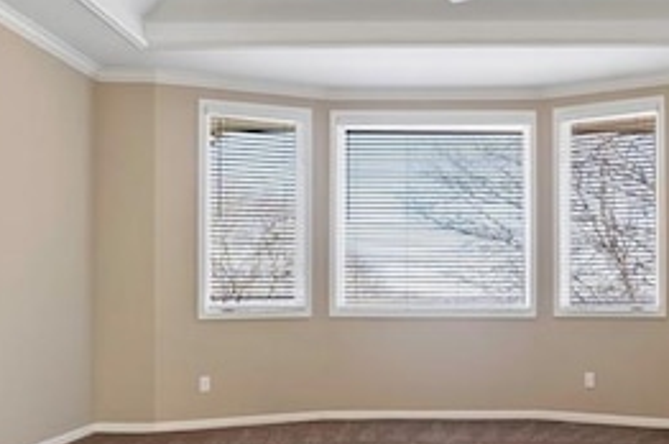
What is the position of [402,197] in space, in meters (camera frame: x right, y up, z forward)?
(0.60, 0.20, 6.73)

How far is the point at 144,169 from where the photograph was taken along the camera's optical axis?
630cm

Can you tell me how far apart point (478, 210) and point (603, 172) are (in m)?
1.08

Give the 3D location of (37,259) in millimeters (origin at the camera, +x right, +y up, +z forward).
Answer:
(-1921, -258, 5448)

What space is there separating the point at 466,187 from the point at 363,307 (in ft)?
4.40

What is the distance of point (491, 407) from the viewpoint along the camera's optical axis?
6.34 m

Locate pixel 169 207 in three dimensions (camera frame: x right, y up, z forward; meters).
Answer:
(-1.24, 0.09, 6.32)

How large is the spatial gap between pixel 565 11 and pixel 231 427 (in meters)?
3.97

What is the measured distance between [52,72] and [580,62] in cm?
373

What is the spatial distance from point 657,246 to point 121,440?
14.1 feet

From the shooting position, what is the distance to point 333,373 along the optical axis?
6.52 meters

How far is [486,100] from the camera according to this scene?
6602 mm

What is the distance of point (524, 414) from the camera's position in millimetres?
6271

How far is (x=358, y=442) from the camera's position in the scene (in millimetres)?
5480

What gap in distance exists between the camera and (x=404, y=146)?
6.76 metres

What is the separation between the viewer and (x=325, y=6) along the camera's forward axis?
5470 mm

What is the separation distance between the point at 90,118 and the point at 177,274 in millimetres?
1336

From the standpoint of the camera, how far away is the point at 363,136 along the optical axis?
6816mm

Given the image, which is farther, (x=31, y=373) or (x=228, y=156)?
(x=228, y=156)

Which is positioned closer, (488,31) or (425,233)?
(488,31)
